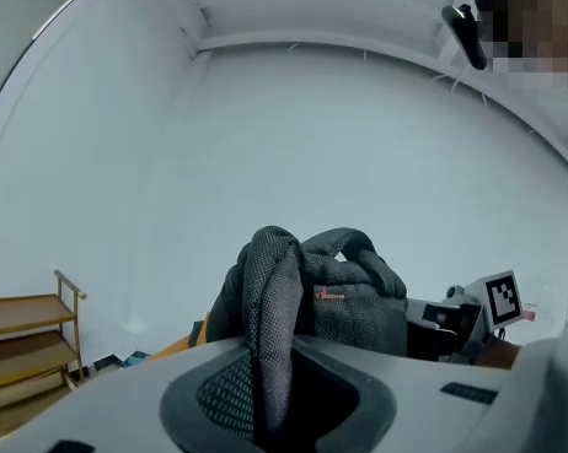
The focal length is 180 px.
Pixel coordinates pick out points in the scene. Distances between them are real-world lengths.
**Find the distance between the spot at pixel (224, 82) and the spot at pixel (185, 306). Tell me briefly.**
Best guess: 1.624 metres.

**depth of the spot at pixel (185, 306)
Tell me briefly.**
Looks like 1.005 metres.

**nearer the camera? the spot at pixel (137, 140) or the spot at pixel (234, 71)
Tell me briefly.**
The spot at pixel (137, 140) is closest.

